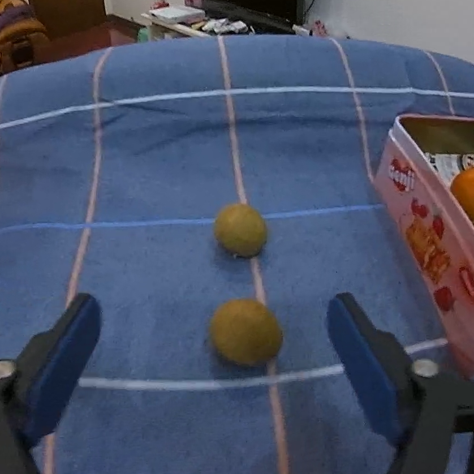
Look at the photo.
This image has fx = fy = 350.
Q1. From what you can see, is the round brown-green fruit at 246,334 too wide to fit between fingers opened to 7 cm? Write 1 for yes and 0 for no.
A1. 0

Q2. Across the image, toward the round brown-green fruit at 246,334, which way does the blue checked cloth at 89,184 need to go? Left or right?
A2. Right

Q3. Is the blue checked cloth at 89,184 located up or down from the round brown-green fruit at 246,334, as seen in the picture?
A3. Up

Q4. Benchmarked against the round brown-green fruit at 246,334, is the blue checked cloth at 89,184 farther or closer from the viewer's standpoint?
A4. Farther

